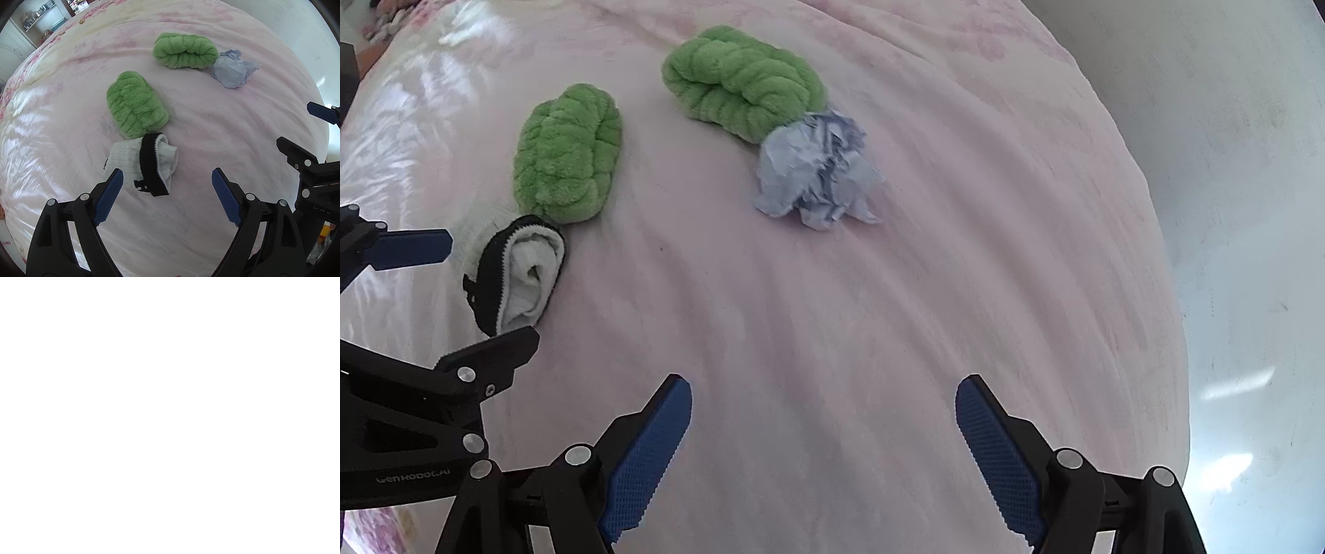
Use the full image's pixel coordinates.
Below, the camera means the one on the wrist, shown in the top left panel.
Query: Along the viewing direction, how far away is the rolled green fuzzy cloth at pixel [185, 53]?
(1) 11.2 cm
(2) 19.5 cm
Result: (2) 19.5 cm
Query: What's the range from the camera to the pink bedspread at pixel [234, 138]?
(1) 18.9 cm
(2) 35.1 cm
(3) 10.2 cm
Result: (1) 18.9 cm
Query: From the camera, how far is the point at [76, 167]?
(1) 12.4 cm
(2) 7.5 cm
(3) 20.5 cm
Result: (3) 20.5 cm
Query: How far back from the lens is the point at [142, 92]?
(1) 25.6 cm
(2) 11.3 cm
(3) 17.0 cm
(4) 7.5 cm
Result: (3) 17.0 cm
